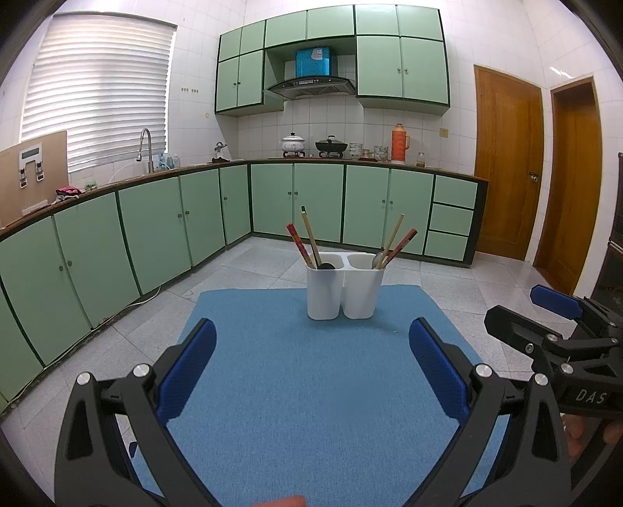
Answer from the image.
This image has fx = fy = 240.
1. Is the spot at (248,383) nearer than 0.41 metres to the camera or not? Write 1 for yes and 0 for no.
1
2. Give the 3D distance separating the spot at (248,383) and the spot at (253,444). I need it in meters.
0.11 metres
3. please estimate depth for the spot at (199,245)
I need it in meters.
1.69 metres
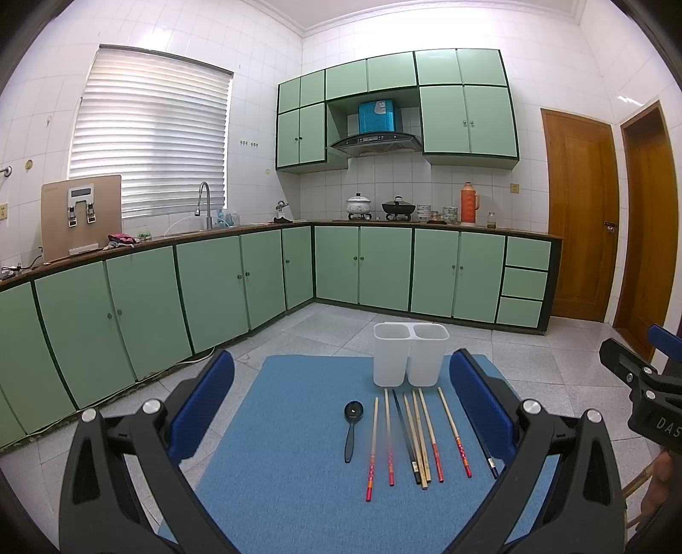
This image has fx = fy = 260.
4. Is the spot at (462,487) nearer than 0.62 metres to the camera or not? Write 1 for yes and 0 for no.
1
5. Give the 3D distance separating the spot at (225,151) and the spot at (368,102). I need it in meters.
1.40 metres
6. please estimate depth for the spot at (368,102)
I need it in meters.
2.08 metres
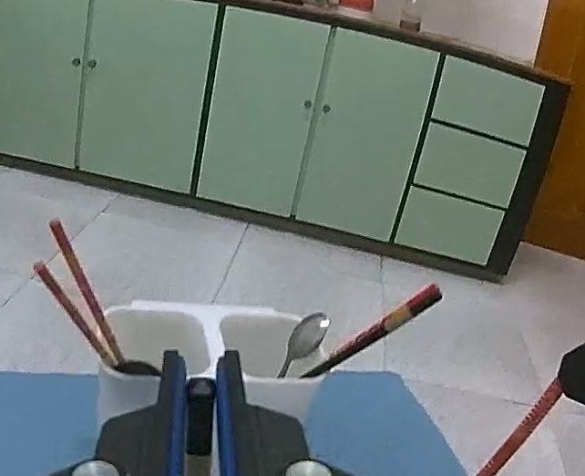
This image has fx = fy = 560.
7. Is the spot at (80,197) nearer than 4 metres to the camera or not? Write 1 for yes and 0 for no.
1
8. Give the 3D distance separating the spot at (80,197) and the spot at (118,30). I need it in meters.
0.62 metres
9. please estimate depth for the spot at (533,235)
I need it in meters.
2.52 metres
